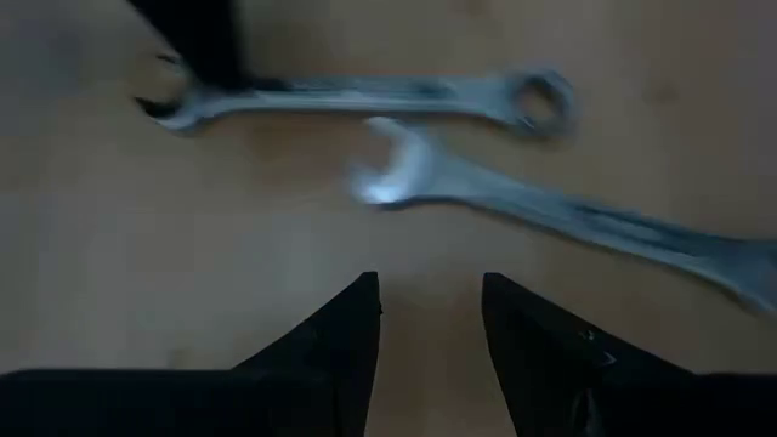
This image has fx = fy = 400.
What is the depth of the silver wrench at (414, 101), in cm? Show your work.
Real span ≈ 13.3 cm
Endpoints: (184, 93), (572, 107)
Span in the image = √((572 − 184)² + (107 − 93)²) = 388 px
Depth = focal length × real span / span in the image = 400 × 13.3 / 388 = 13.7 cm
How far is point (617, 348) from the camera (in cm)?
6.4
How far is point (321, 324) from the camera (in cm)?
7.4
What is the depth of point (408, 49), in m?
0.138
